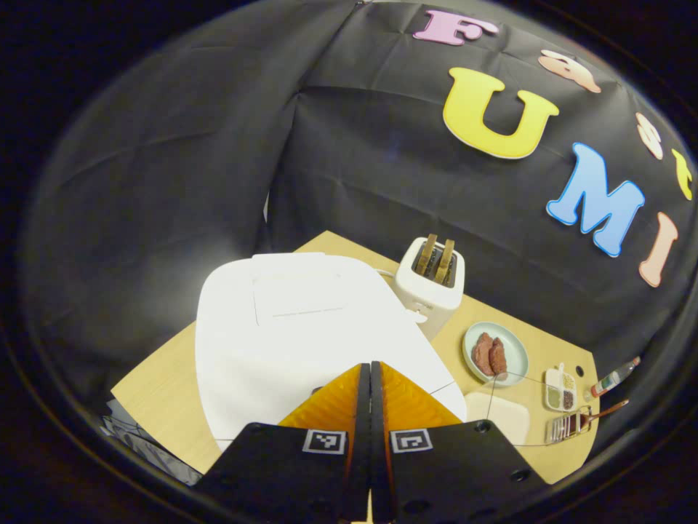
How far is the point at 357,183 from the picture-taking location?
0.753 meters

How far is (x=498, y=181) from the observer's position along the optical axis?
0.549 meters

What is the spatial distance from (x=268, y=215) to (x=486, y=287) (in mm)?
996

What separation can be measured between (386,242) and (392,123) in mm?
469

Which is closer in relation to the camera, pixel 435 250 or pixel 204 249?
pixel 435 250

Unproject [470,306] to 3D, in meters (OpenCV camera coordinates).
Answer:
(0.382, 0.158, 0.648)

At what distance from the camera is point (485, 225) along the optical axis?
628mm

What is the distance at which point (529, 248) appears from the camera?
57.8cm

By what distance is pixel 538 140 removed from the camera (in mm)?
423

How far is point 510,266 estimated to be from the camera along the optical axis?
634 millimetres

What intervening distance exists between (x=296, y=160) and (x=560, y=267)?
41.24 inches

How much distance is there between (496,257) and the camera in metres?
0.650

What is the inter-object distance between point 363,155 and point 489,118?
0.434m

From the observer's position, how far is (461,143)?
1.790 feet

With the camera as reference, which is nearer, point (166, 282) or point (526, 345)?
point (526, 345)

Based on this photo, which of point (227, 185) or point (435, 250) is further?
point (227, 185)

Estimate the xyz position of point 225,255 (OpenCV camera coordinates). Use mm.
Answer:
(-482, -28, 819)
